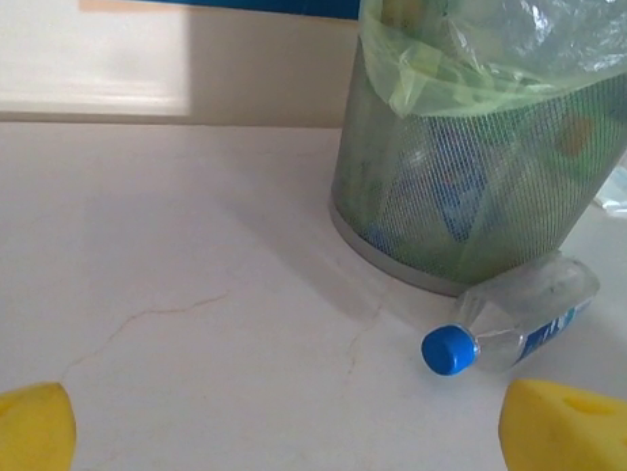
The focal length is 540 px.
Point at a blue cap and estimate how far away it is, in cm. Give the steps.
Pixel: (447, 348)
Opposite edges: (425, 362), (472, 338)
Span in the image = sqrt((472 - 425)^2 + (362 - 338)^2) = 53 px
Actual span: about 3.5 cm
Distance from the camera = focal length * actual span / span in the image = 540 * 3.5 / 53 = 35.7 cm
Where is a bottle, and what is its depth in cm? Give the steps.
Pixel: (510, 314)
Opposite edges: (486, 282), (532, 351)
Span in the image = sqrt((532 - 486)^2 + (351 - 282)^2) = 83 px
Actual span: about 5.5 cm
Distance from the camera = focal length * actual span / span in the image = 540 * 5.5 / 83 = 35.8 cm
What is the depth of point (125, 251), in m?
0.43
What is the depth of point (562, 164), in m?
0.37
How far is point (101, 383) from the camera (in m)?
0.33
